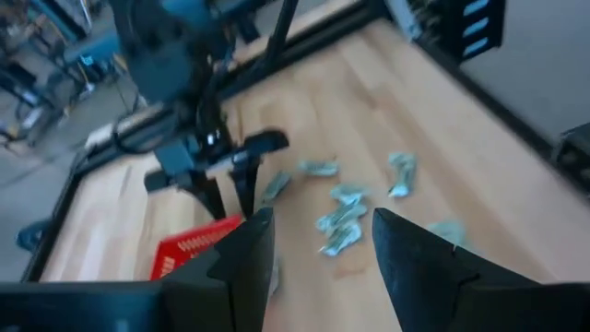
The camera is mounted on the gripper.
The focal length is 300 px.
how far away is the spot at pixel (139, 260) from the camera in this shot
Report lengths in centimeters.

Around 42.9 centimeters

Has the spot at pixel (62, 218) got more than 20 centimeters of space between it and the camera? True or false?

True

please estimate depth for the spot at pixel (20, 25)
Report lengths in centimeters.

Around 340.0 centimeters

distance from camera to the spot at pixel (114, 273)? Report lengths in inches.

Around 17.1 inches

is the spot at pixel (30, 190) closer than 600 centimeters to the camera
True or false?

True

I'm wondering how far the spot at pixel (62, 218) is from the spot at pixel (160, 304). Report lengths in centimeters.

Around 70.8 centimeters

